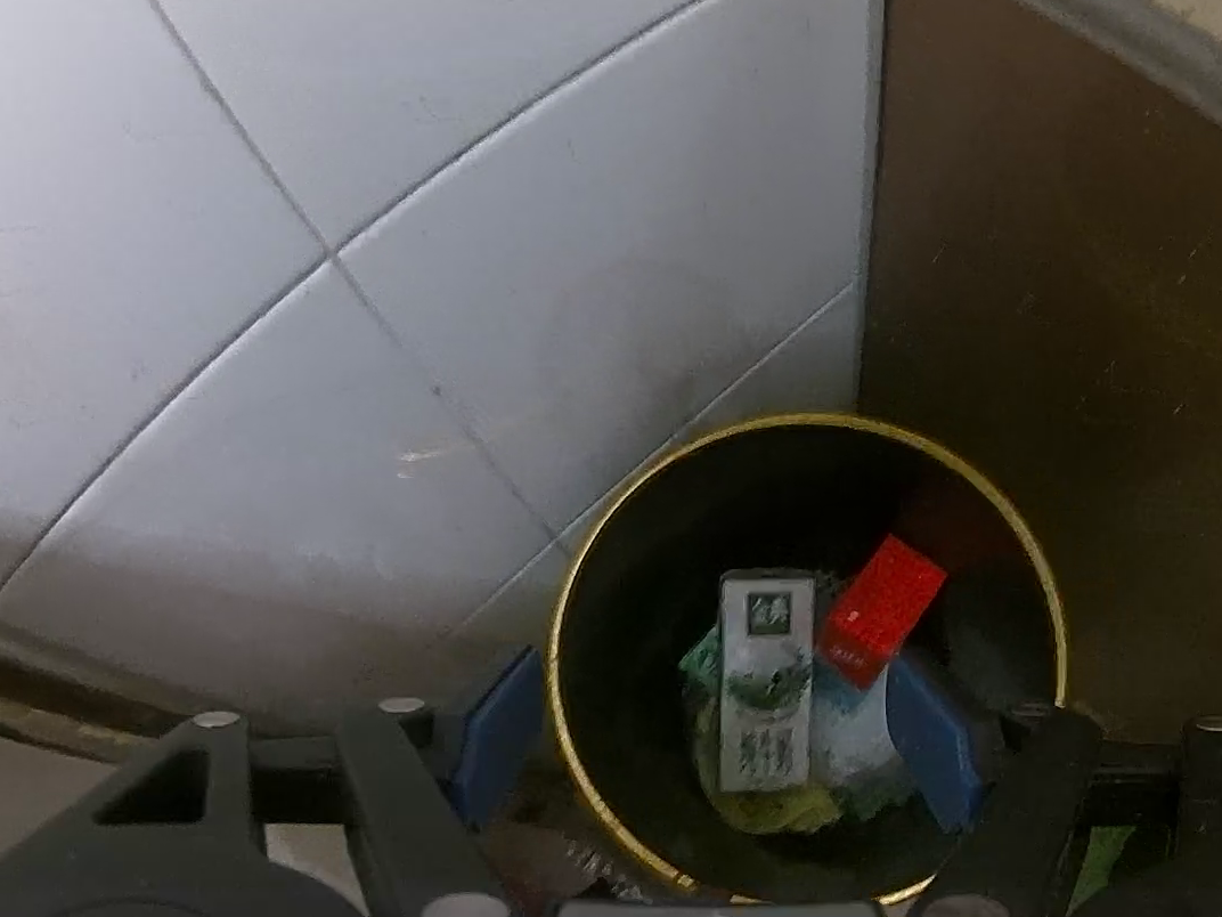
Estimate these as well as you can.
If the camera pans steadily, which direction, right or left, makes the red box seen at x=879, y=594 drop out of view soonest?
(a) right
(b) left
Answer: (b)
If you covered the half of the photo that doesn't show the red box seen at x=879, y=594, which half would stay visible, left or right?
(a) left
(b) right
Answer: (b)
